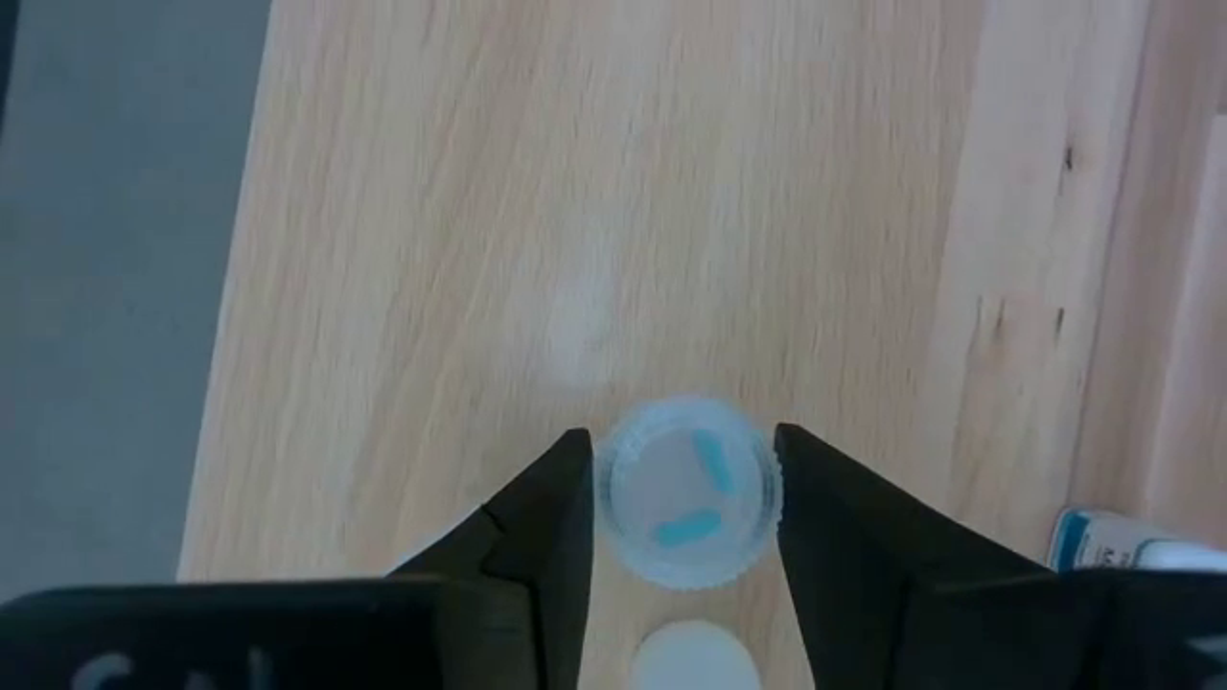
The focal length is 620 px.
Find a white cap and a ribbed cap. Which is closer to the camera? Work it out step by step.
White cap: pixel (694, 660), depth ≈ 16.4 cm
Ribbed cap: pixel (624, 528), depth ≈ 10.6 cm
Compare the depths: 10.6 < 16.4
Closer: ribbed cap
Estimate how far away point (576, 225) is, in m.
0.170
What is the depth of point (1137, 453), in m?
0.286
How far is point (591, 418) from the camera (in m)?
0.168
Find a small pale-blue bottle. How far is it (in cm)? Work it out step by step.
Pixel: (693, 493)
Endpoints: (688, 397), (688, 589)
Size in the image = 589 - 397 = 192 px
Physical size ≈ 3.2 cm
Distance = focal length · physical size / size in the image = 620 · 3.2 / 192 = 10.3 cm
